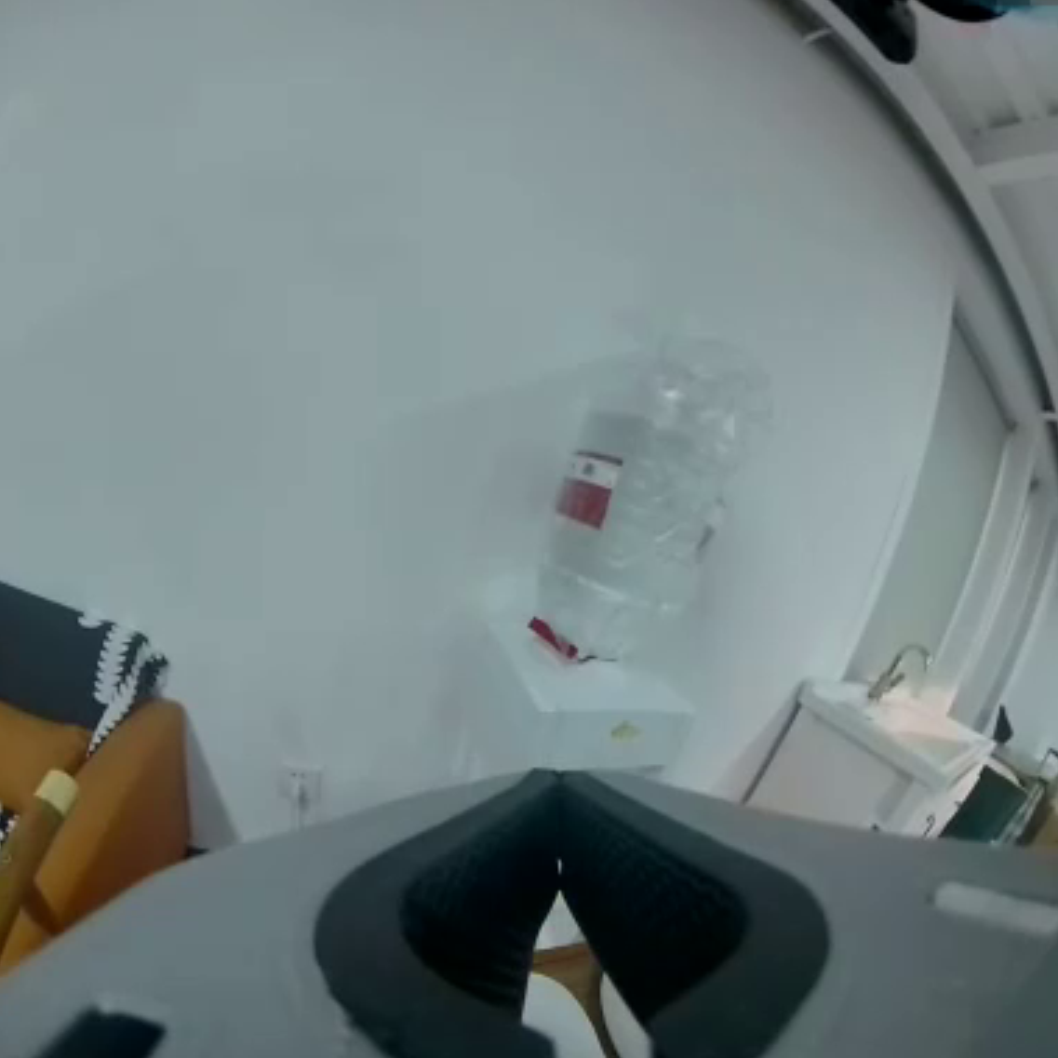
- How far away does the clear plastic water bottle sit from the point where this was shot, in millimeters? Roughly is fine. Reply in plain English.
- Somewhere near 549 mm.
